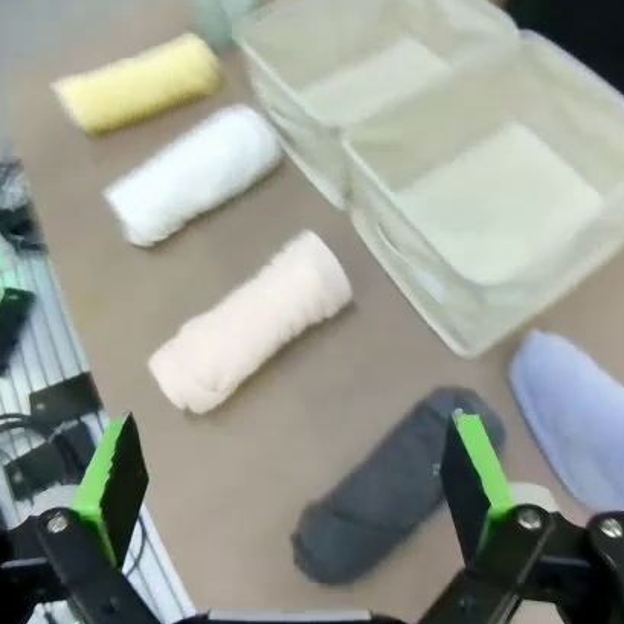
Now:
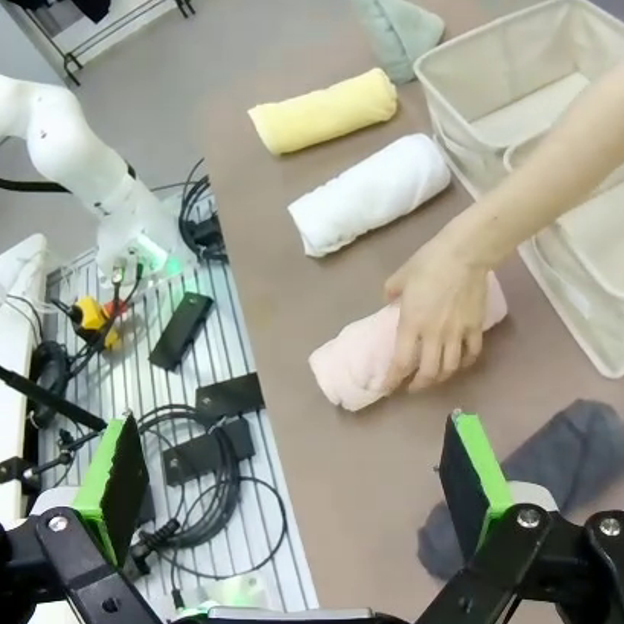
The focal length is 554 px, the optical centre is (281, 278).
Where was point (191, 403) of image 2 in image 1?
[25, 410]
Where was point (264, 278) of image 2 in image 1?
[87, 272]
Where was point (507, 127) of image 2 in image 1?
[338, 98]
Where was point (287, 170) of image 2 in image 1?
[103, 150]
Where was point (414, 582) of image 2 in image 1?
[293, 583]
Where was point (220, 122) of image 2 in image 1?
[31, 101]
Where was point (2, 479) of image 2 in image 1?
out of view
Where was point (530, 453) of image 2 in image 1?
[398, 447]
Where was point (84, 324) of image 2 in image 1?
out of view
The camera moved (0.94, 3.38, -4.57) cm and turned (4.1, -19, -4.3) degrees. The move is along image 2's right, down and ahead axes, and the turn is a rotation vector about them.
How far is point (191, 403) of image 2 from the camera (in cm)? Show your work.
In image 1: (25, 410)
Lens distortion: too large to triangulate
Estimated depth ≈ 88.3 cm
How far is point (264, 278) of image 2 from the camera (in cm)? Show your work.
In image 1: (87, 272)
Lens distortion: too large to triangulate
Estimated depth ≈ 76.8 cm
